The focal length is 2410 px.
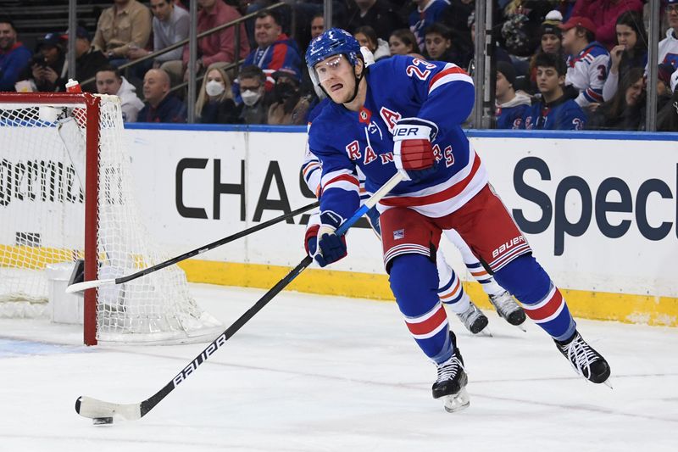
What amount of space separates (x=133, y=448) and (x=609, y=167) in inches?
194

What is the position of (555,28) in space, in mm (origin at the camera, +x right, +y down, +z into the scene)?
(999, -911, 11125)

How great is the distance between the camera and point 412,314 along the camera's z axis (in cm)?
679

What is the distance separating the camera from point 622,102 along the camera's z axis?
35.3 feet

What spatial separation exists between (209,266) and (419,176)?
7027 millimetres

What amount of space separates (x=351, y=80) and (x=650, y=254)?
154 inches

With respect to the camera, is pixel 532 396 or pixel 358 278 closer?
pixel 532 396

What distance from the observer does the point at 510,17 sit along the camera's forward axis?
449 inches

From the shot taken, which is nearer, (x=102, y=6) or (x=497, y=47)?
(x=497, y=47)

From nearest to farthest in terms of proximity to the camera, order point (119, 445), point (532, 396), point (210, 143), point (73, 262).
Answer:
point (119, 445), point (532, 396), point (73, 262), point (210, 143)

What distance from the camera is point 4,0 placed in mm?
16828

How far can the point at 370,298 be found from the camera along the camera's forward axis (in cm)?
1231

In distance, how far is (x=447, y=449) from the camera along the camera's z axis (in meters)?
6.09

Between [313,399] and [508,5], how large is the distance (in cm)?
445

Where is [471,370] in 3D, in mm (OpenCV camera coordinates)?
(467, 508, 8492)

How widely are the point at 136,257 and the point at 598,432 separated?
382 cm

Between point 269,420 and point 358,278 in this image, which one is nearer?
point 269,420

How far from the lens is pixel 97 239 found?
9.55 meters

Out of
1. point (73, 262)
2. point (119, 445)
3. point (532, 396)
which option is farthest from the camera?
point (73, 262)

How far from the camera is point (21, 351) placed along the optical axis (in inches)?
364

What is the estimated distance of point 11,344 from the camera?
376 inches

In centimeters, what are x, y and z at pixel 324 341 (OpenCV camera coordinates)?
(-6, 47, 983)

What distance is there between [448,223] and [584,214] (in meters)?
3.78
